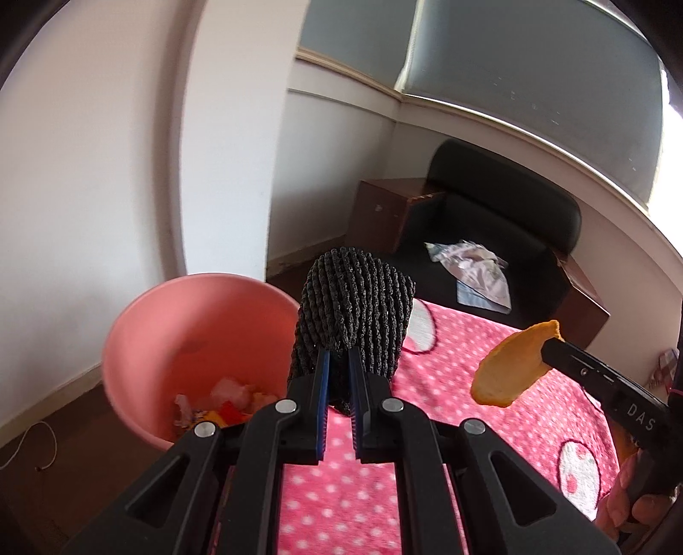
Relative to the camera, is the point at x=391, y=77 nearer than the point at x=258, y=96? Answer yes or no. no
Checking: how far is the point at x=472, y=226 from the point at x=196, y=247? 1070 millimetres
how far past the point at x=196, y=247 is the point at x=472, y=226, depth-wise 455 millimetres
Could you figure out which of the point at x=261, y=97 and the point at x=176, y=111 is farther away? the point at x=261, y=97
Compute the norm of the vector from the point at x=269, y=97 to the point at x=391, y=77. 1019 millimetres
